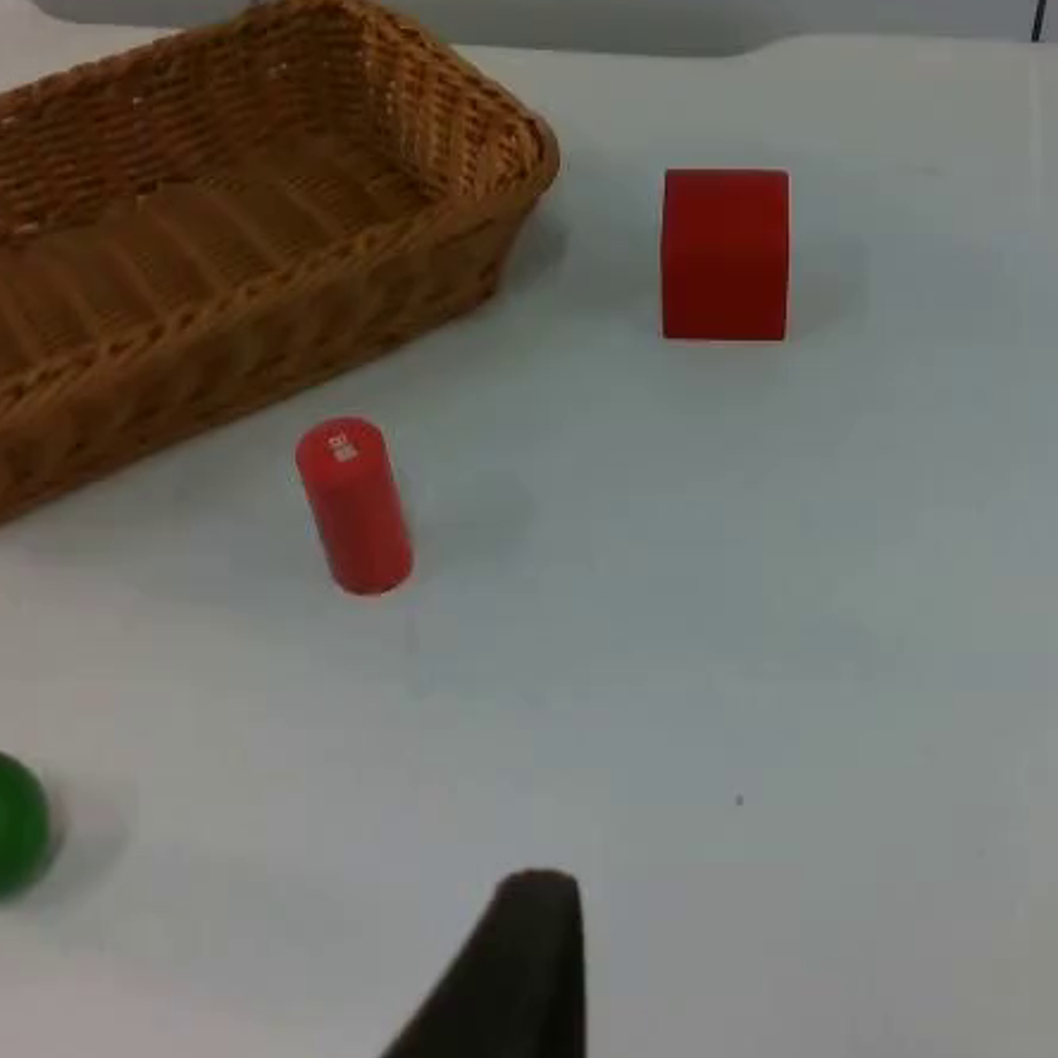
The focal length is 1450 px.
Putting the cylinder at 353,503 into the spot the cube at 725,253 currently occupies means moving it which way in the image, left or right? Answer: right
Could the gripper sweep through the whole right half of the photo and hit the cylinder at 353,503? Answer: no
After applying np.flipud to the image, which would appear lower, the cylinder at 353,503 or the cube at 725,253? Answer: the cube
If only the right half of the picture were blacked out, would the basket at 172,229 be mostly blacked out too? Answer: no
